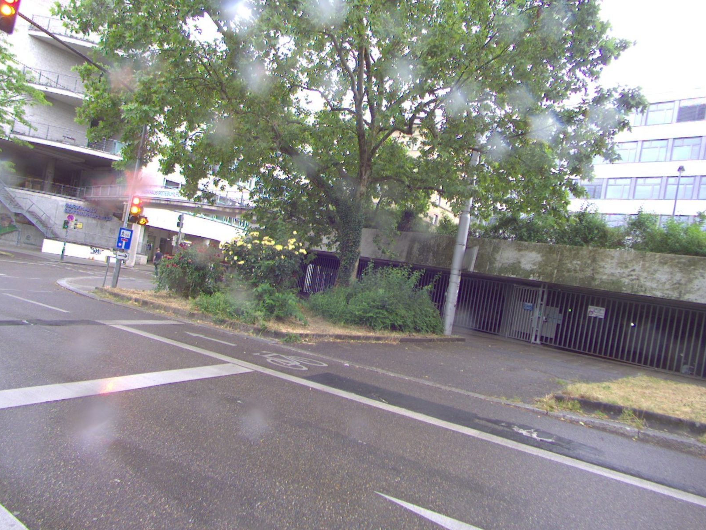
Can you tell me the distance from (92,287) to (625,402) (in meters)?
16.2

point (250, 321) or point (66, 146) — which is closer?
point (250, 321)

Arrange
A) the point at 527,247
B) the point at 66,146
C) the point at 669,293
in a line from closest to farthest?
the point at 669,293
the point at 527,247
the point at 66,146

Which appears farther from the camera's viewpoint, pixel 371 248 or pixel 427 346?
pixel 371 248

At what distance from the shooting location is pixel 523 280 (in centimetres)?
1849

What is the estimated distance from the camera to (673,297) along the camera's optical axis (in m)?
15.1

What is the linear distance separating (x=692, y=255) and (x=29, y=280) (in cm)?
2313

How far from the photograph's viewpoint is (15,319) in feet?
25.8

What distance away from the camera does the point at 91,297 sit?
12403 mm

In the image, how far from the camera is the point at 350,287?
15.9 meters

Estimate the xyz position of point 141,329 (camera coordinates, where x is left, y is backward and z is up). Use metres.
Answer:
(4.16, -8.49, -1.23)

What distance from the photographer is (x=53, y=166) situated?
41.1 meters

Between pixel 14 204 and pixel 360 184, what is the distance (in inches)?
1394

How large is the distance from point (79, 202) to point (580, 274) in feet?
128

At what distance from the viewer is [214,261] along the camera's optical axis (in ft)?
45.3

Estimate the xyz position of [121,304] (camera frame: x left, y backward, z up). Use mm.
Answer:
(6323, -11757, -1031)

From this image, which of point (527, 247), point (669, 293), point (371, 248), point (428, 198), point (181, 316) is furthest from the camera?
point (371, 248)

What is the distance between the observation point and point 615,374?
12.1 m

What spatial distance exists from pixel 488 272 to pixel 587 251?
3.89 m

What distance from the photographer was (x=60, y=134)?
126ft

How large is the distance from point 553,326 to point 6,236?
1679 inches

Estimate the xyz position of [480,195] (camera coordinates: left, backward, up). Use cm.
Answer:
(-343, -1182, 178)

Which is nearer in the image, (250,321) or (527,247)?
(250,321)
